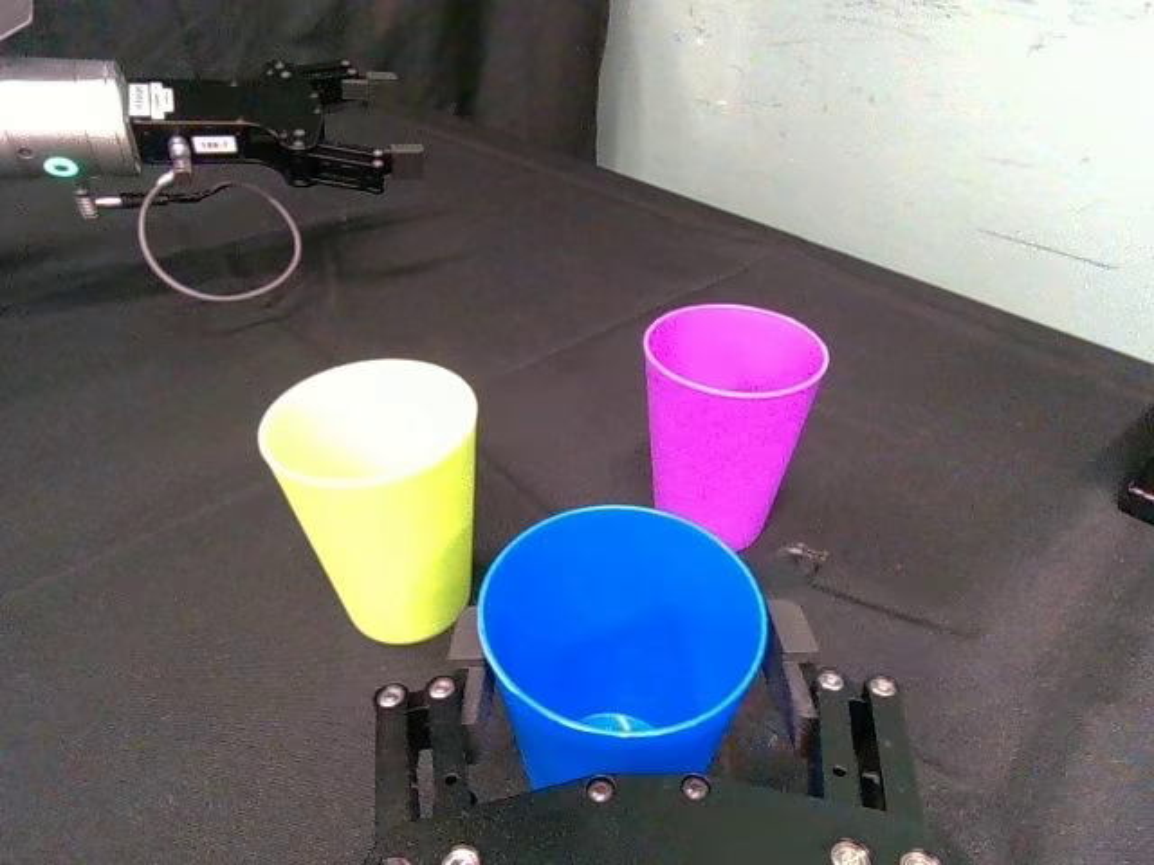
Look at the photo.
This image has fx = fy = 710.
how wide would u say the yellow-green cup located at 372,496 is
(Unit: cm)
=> 5.5 centimetres
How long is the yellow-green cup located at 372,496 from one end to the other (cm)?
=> 9.4 centimetres, roughly.
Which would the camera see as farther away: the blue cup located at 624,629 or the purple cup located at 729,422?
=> It would be the purple cup.
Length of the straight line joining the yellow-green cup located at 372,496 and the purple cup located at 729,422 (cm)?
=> I get 11.2 centimetres.
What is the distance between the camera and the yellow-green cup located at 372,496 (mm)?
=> Around 192 millimetres.
